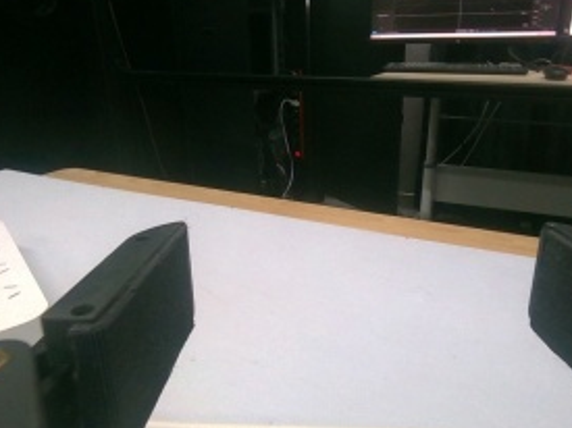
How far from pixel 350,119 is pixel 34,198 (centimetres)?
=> 175.7cm
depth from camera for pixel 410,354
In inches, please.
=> About 10.9in.
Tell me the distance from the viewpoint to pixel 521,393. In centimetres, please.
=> Maybe 24.0cm.
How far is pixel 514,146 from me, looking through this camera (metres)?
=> About 1.936m from the camera.
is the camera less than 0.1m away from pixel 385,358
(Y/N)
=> N
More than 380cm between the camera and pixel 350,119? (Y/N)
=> N
